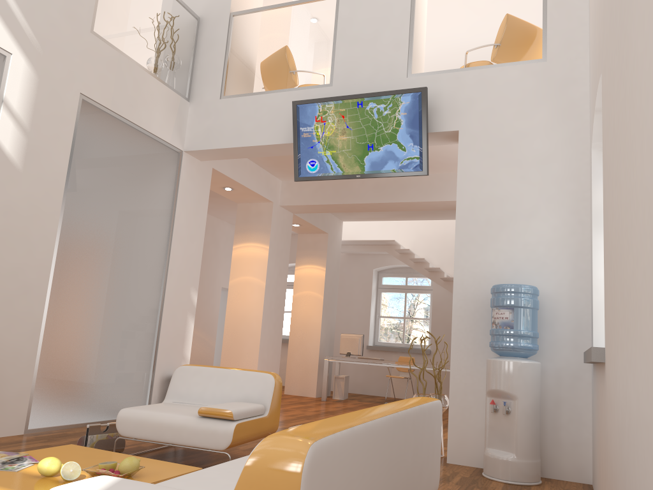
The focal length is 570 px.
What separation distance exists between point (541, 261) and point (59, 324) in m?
4.22

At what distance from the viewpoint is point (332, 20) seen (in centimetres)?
615

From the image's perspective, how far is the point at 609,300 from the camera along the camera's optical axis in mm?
2769

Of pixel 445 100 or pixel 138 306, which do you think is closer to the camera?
pixel 445 100

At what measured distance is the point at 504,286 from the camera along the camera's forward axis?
4490 millimetres

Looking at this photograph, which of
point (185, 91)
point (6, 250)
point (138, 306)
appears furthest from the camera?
point (185, 91)

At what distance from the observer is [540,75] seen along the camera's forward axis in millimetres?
5147

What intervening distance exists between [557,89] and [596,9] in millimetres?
1190

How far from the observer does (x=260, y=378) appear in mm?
4406

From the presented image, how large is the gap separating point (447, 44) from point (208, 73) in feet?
9.17

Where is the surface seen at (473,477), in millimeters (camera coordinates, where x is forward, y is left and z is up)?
(4296, -1117, -1766)

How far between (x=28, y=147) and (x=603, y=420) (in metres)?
4.63

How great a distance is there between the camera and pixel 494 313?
454cm

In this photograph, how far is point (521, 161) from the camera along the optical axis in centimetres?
506

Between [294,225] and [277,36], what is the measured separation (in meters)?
4.18

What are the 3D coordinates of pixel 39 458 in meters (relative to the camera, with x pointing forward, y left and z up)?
(3.16, 1.60, -1.19)

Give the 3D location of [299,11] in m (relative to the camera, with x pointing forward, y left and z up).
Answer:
(6.34, 0.30, 2.61)

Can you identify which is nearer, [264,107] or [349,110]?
[349,110]

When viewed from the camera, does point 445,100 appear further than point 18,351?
Yes

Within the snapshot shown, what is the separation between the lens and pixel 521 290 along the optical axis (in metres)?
4.44

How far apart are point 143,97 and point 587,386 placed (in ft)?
16.5

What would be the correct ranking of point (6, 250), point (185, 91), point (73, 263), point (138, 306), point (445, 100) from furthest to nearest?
point (185, 91)
point (138, 306)
point (445, 100)
point (73, 263)
point (6, 250)

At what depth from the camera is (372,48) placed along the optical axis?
19.3 feet
